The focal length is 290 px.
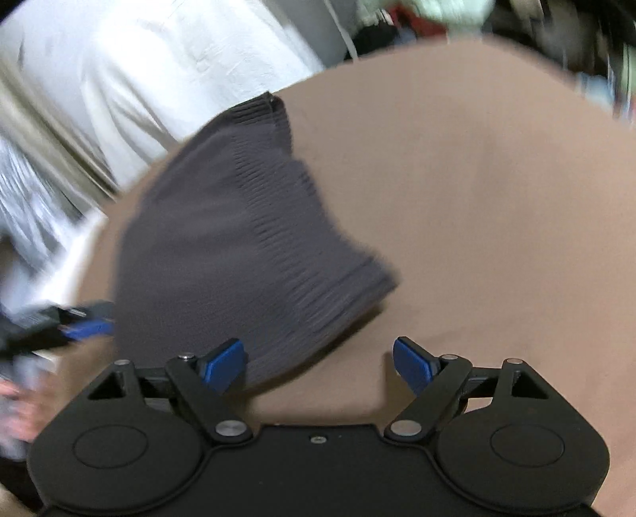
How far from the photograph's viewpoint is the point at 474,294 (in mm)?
159

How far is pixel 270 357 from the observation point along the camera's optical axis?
0.151 m

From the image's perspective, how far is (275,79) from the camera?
66.3cm

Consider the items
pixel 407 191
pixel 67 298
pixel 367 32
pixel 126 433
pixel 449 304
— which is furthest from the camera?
pixel 367 32

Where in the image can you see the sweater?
(223, 247)

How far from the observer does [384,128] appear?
11.43 inches

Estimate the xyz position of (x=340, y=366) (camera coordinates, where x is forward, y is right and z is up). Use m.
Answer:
(0.172, 0.014, -0.049)

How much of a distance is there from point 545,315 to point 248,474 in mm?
168

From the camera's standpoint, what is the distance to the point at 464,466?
43mm

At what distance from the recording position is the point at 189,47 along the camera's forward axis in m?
0.557

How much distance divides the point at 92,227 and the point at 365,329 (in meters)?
0.772

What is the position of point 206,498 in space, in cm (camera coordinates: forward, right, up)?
(3.8, -1.9, -3.7)

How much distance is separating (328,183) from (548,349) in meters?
0.231

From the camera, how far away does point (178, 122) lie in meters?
0.686

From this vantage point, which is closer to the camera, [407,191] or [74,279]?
[407,191]

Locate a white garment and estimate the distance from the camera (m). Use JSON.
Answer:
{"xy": [159, 72], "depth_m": 0.581}

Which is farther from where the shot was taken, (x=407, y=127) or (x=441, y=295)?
(x=407, y=127)

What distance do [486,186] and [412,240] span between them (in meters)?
0.078

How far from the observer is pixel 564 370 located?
0.111 metres
